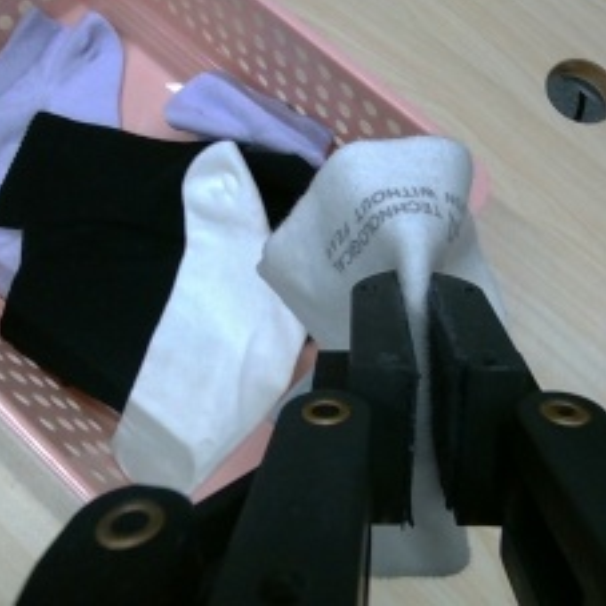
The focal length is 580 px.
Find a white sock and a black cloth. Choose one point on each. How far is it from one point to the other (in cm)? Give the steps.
White sock: at (228, 340), depth ≈ 29.0 cm
Black cloth: at (89, 193), depth ≈ 30.9 cm
Offset across the image ≈ 11.0 cm
Depth offset = 30.9 - 29.0 = 1.9 cm
Total distance = sqrt(offset across the image^2 + depth offset^2) = sqrt(11.0^2 + 1.9^2) = 11.2 cm
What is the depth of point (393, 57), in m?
0.37
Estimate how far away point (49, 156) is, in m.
0.32
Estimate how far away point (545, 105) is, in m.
0.37
